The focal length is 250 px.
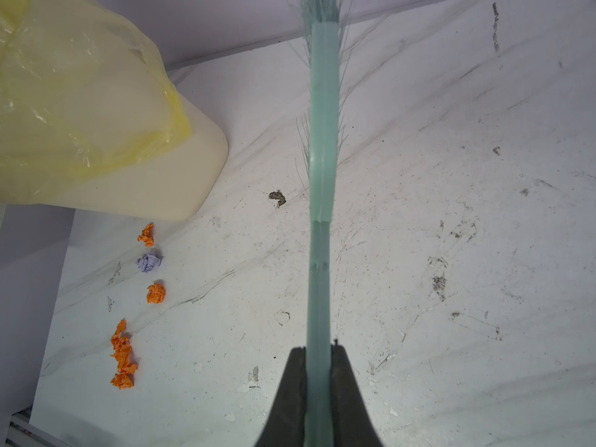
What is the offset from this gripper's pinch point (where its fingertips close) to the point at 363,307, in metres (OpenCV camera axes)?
(0.081, 0.055, 0.232)

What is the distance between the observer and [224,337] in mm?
403

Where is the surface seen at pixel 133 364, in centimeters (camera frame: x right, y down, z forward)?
(-28.0, 22.7, 45.9)

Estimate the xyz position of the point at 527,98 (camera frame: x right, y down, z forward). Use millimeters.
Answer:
(283, -144, 285)

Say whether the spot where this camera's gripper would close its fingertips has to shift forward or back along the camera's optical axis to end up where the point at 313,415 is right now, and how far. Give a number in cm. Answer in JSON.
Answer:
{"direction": "back", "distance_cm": 2.1}

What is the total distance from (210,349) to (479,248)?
0.406 meters

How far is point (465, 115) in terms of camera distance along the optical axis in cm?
31.0

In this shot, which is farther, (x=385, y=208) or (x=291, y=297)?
(x=291, y=297)

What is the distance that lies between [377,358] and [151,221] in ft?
1.504

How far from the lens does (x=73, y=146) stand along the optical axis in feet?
0.838

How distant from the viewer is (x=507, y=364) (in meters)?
0.259

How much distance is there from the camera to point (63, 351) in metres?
0.549

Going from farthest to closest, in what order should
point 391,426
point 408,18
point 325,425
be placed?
point 408,18
point 391,426
point 325,425

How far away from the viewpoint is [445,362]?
0.282 meters

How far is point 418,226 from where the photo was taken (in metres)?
0.315

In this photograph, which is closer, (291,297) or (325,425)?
(325,425)

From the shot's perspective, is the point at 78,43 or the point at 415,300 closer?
the point at 78,43

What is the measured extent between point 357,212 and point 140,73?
0.986 feet

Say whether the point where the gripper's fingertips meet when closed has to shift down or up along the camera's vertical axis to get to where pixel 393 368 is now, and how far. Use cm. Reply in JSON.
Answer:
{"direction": "down", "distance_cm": 11.7}

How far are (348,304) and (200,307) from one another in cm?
24.6

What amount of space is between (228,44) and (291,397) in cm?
59.8

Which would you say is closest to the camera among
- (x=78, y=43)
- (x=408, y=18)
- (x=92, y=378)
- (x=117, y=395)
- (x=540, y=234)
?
(x=78, y=43)

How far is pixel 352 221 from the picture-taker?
350 millimetres

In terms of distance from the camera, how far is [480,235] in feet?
0.938

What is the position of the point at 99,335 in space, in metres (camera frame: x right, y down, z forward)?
(-0.378, 0.200, 0.516)

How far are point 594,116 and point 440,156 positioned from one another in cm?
16.2

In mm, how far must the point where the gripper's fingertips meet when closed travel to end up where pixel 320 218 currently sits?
50
